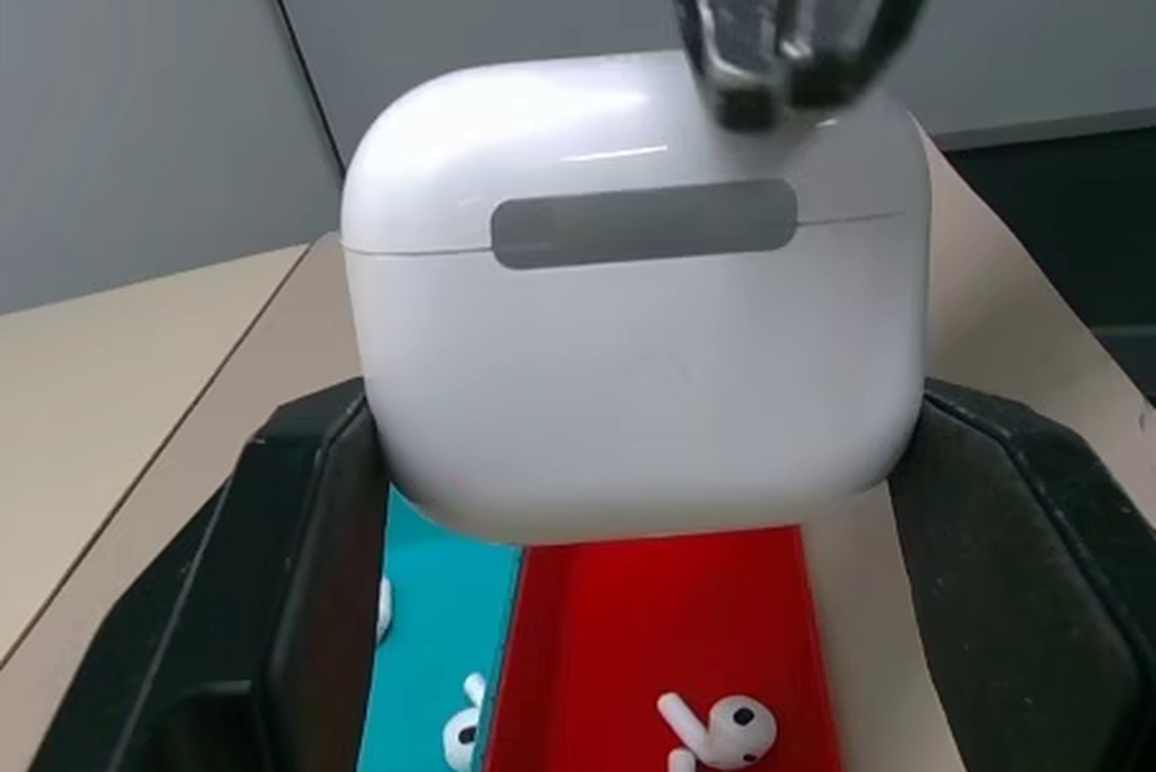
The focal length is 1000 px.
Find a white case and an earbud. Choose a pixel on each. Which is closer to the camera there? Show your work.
White case: at (586, 373), depth ≈ 8.5 cm
Earbud: at (739, 735), depth ≈ 22.9 cm
Compare the depths: 8.5 < 22.9
Closer to the camera: white case
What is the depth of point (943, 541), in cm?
8.4
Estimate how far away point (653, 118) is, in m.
0.079
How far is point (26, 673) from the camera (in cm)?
35.6
